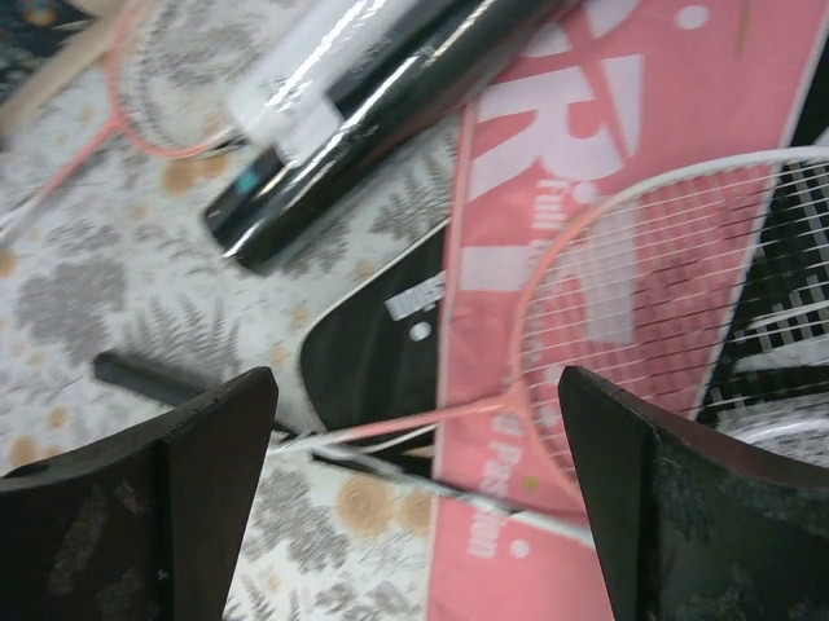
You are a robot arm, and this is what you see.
Would a sideways shift to the camera's left take the gripper away from or toward the dark handle @ column 156, row 374?
Answer: toward
Poking the pink cover @ column 557, row 117 so it moves away from the image's vertical centre line: left or right side?
Answer: left
If the photo were rotated a quarter turn clockwise, would the dark handle @ column 156, row 374 end up nearer the top or bottom?
Answer: top
